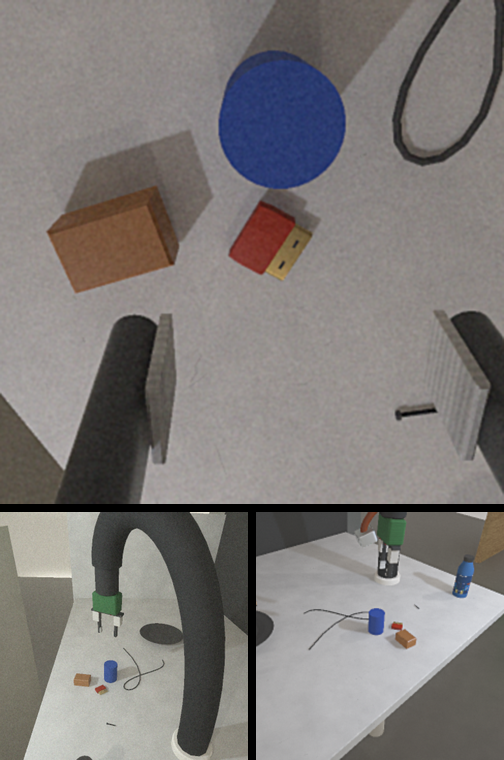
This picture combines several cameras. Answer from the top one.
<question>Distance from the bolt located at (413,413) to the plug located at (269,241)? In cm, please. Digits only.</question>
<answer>12.4</answer>
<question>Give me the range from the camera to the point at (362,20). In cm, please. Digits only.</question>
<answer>22.9</answer>
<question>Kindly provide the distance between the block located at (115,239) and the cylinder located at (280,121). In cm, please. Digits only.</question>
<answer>9.1</answer>
